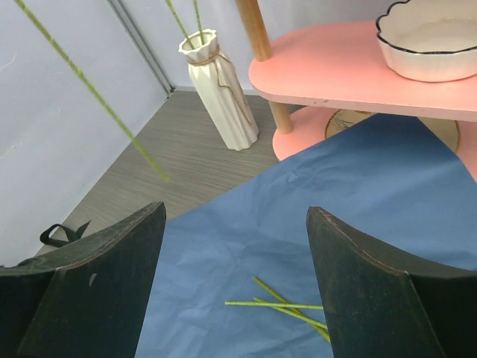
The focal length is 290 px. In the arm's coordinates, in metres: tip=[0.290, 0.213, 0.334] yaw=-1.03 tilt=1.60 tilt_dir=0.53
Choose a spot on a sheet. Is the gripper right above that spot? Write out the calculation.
Sheet: at (384, 175)
Spot straight below the gripper: (320, 348)
Error right in the picture ≈ 0.138 m
Error up in the picture ≈ 0.203 m
Picture right, in the arm's axes = (cos(yaw), sin(yaw)) = (cos(-1.03), sin(-1.03)) = (0.515, -0.857)
Picture up, in the arm's axes = (-sin(yaw), cos(yaw)) = (0.857, 0.515)
Move = error right × picture right + error up × picture up = 0.138 × (0.515, -0.857) + 0.203 × (0.857, 0.515) = (0.245, -0.014) m
New position = tip + move = (0.290, 0.213) + (0.245, -0.014) = (0.535, 0.199) m
Length of the move = √(0.245² + (-0.014)²) = 0.245 m
Lined up (within 0.02 m)? 0.245 ≥ 0.02, so no
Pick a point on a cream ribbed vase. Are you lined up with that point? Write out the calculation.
Cream ribbed vase: at (212, 74)
Spot straight below the gripper: (320, 348)
Error right in the picture ≈ -0.084 m
Error up in the picture ≈ 0.378 m
Picture right, in the arm's axes = (cos(yaw), sin(yaw)) = (cos(-1.03), sin(-1.03)) = (0.515, -0.857)
Picture up, in the arm's axes = (-sin(yaw), cos(yaw)) = (0.857, 0.515)
Move = error right × picture right + error up × picture up = -0.084 × (0.515, -0.857) + 0.378 × (0.857, 0.515) = (0.281, 0.267) m
New position = tip + move = (0.290, 0.213) + (0.281, 0.267) = (0.571, 0.480) m
Length of the move = √(0.281² + 0.267²) = 0.388 m
Lined up (within 0.02 m)? 0.388 ≥ 0.02, so no
